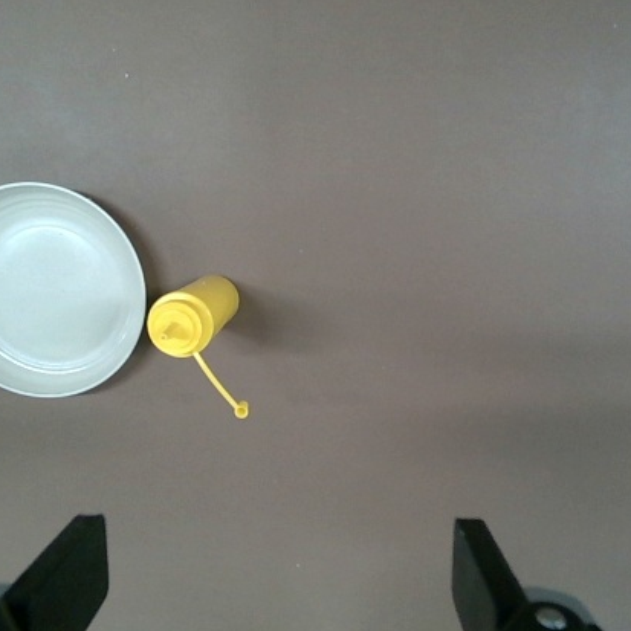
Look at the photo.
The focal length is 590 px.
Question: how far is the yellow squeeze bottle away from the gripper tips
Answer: About 271 millimetres.

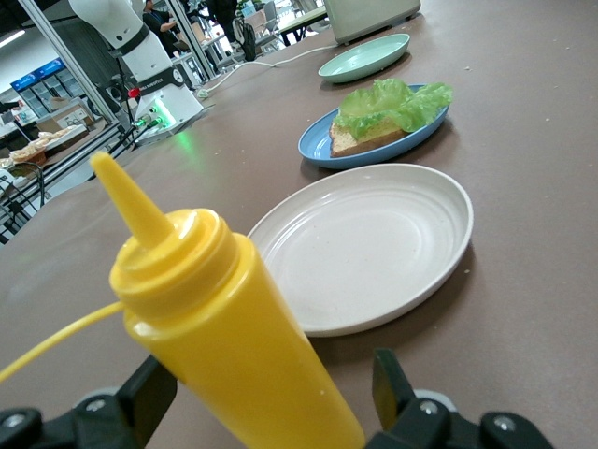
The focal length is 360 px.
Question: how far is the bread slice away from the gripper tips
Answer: About 324 millimetres.

